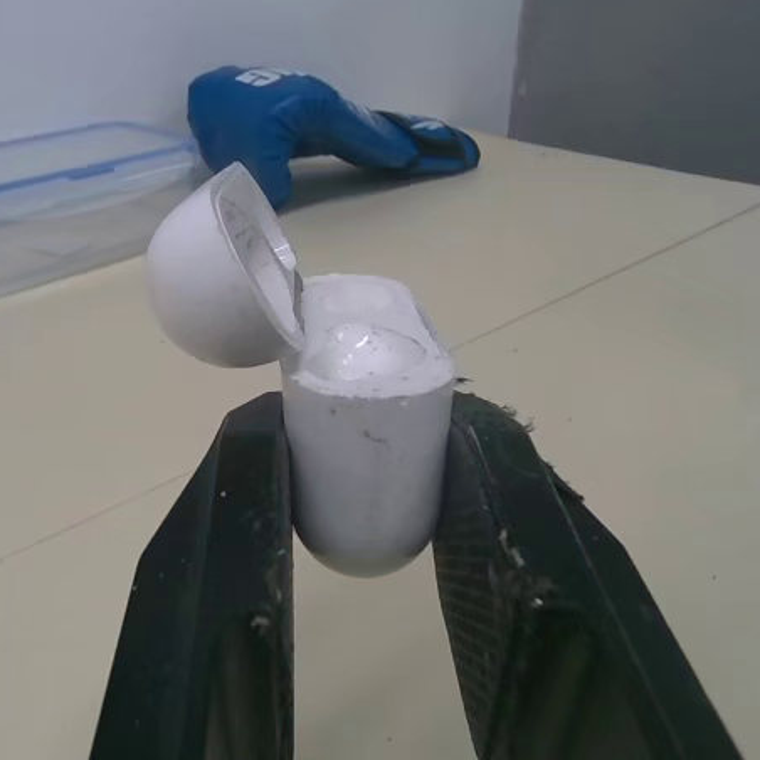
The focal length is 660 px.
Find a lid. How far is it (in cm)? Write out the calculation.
Position in the image: (212, 266)
Endpoints: (183, 203), (264, 364)
Span in pixels = √((264 - 183)² + (364 - 203)²) = 180 px
Actual span ≈ 2.0 cm
Distance from the camera = focal length × actual span / span in pixels = 660 × 2.0 / 180 = 7.3 cm
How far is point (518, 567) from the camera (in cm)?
6.2
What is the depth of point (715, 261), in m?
0.446
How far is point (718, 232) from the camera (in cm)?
49.3
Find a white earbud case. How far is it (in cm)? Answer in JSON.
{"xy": [364, 407], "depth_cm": 7.2}
